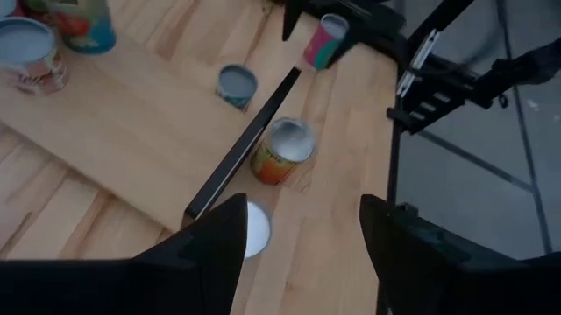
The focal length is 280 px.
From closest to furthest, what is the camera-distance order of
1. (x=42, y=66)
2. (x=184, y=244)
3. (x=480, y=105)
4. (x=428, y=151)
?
(x=184, y=244)
(x=42, y=66)
(x=480, y=105)
(x=428, y=151)

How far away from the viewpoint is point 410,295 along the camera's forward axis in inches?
2.91

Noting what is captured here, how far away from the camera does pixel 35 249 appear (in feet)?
1.041

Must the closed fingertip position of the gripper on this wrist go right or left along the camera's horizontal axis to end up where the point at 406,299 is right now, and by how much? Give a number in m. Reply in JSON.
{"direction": "right", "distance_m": 0.023}

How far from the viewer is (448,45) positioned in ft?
8.497

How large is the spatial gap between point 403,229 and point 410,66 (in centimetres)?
67.5

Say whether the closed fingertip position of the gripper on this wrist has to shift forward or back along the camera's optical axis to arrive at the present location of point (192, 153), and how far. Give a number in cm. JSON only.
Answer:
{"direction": "forward", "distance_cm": 27.5}

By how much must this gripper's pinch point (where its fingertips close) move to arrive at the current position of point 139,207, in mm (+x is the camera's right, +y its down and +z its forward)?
(-179, 37, 226)

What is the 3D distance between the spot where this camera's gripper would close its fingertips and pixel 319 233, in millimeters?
358

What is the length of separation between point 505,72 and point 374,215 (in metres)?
0.808

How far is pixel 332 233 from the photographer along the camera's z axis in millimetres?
460

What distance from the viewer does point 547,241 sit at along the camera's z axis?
1949 millimetres

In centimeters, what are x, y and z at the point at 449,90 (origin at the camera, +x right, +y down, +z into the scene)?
(43.7, -18.4, 73.9)

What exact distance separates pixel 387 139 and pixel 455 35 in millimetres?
2838

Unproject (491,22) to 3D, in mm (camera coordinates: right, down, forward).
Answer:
(2333, -1547, 3137)

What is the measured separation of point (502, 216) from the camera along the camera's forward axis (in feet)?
6.206

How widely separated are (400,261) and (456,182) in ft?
6.927

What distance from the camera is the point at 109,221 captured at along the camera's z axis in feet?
1.159

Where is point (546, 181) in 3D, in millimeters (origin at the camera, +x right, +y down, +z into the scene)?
(2103, 168, 2238)

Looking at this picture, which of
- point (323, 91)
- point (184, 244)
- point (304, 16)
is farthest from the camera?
point (304, 16)

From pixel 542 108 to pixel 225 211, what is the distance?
367.2 centimetres

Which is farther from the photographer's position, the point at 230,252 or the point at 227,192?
the point at 227,192

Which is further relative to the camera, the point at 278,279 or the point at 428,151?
the point at 428,151

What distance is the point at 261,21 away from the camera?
1.965ft

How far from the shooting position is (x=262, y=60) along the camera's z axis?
55.5 centimetres

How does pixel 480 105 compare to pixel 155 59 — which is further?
pixel 480 105

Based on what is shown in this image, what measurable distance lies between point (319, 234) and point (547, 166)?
2.841 metres
